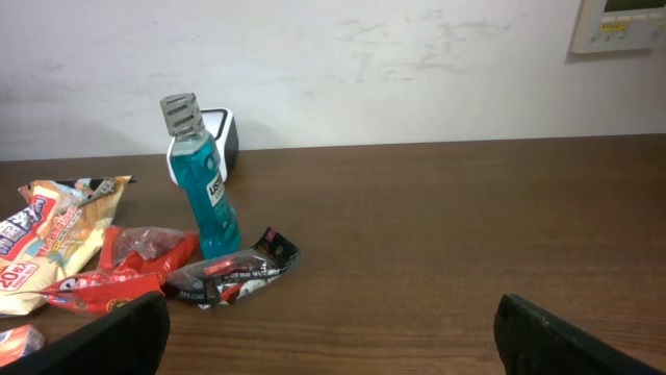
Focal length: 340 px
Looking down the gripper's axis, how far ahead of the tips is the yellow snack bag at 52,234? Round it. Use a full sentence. The yellow snack bag at 52,234 lies ahead of the gripper tips, along the gripper axis, by 24 centimetres.
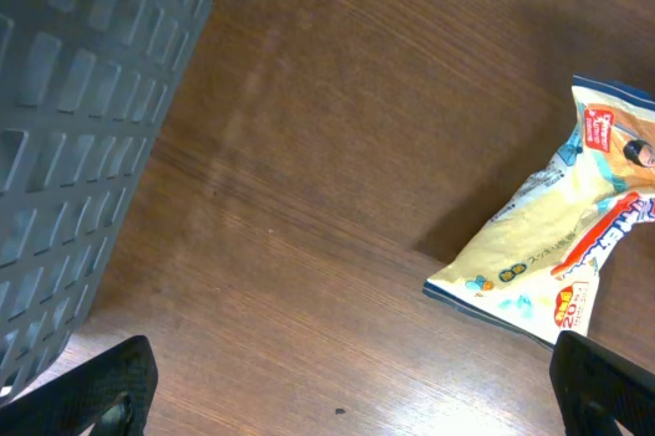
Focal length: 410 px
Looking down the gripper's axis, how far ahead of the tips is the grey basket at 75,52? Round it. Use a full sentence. The grey basket at 75,52 lies ahead of the gripper tips, along the gripper axis, by 10 centimetres.
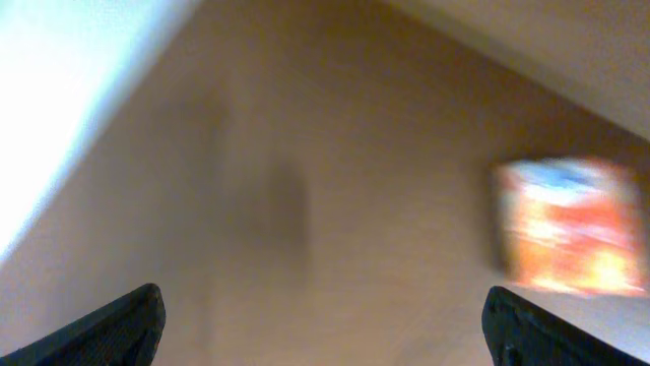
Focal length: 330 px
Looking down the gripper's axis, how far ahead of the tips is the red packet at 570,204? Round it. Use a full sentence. The red packet at 570,204 lies ahead of the gripper tips, along the gripper axis, by 12 centimetres.
